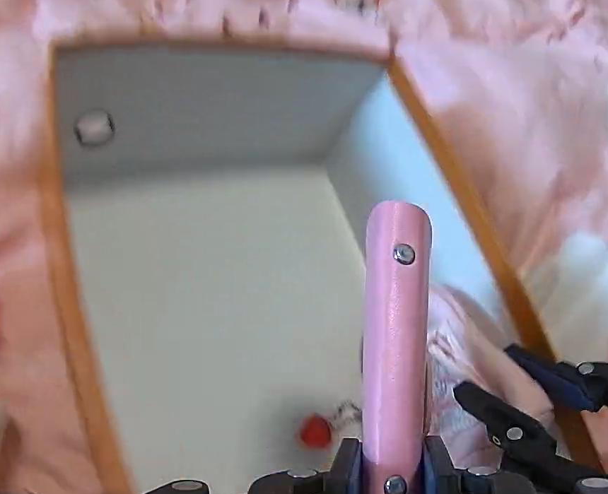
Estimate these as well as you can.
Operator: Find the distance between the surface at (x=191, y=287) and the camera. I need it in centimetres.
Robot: 31.5 centimetres.
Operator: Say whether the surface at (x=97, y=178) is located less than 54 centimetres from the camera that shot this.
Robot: Yes.
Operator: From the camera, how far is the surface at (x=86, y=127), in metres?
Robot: 0.280 metres.
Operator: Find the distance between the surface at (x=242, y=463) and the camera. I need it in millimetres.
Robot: 272 millimetres.
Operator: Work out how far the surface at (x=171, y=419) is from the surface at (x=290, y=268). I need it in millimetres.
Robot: 129 millimetres.
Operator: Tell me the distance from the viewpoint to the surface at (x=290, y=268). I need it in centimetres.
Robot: 35.2 centimetres.
